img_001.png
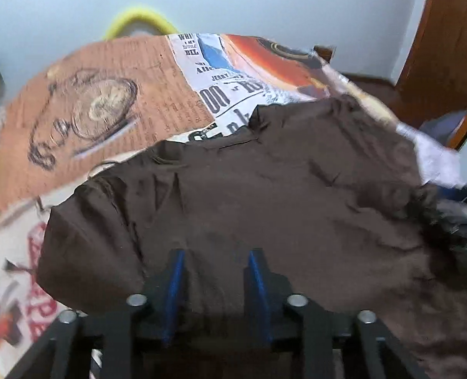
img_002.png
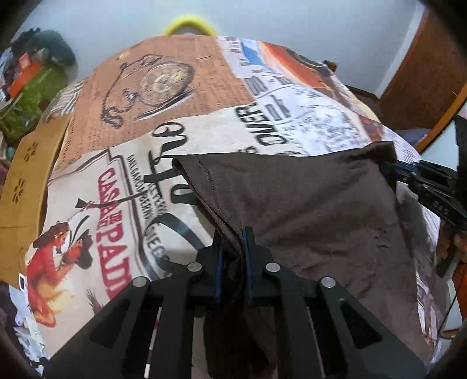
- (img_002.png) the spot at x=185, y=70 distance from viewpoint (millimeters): 321
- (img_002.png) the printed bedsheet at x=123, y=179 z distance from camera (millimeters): 225
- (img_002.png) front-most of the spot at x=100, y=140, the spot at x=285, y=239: spot at x=285, y=239
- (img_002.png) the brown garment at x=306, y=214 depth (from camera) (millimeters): 139
